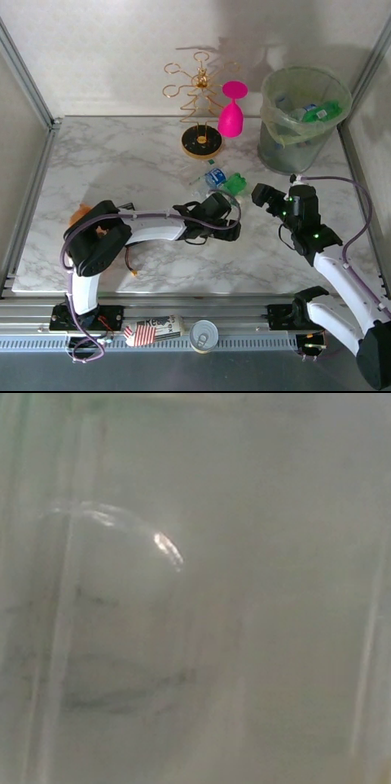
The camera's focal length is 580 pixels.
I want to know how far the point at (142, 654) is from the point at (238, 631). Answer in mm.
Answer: 22
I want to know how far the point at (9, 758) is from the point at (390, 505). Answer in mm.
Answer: 102
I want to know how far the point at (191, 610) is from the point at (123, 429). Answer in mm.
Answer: 39
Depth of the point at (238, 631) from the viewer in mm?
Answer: 124
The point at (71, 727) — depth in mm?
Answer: 109
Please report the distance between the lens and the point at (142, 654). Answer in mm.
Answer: 115
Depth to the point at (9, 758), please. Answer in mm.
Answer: 104
